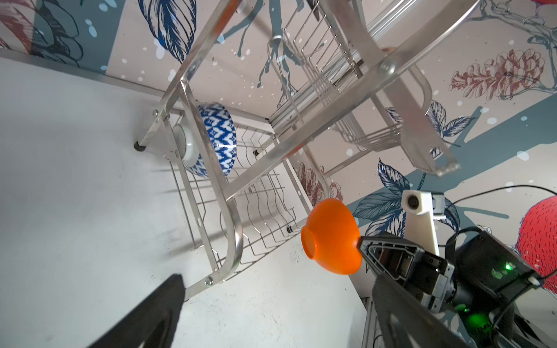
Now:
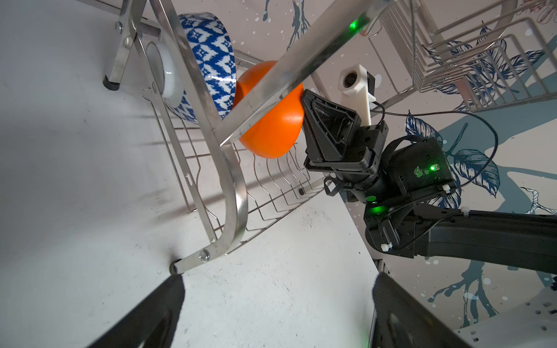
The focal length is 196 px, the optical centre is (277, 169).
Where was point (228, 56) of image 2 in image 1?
[231, 134]
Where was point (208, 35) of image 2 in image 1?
[218, 120]
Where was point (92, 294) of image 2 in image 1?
[118, 315]
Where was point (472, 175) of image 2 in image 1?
hidden
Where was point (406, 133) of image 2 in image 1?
[380, 178]
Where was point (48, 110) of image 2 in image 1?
[97, 169]
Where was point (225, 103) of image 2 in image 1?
[228, 164]
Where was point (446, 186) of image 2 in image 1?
moved
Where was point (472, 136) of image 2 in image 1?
[431, 180]
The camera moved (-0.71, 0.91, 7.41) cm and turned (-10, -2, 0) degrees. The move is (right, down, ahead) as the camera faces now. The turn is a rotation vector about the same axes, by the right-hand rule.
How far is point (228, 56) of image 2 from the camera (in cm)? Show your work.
In image 1: (231, 134)
Lens distortion: small, but non-square pixels can throw off triangulation
Estimated depth ≈ 19.2 cm
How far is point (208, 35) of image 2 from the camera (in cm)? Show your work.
In image 1: (218, 120)
Lens distortion: small, but non-square pixels can throw off triangulation
Estimated depth ≈ 18.4 cm
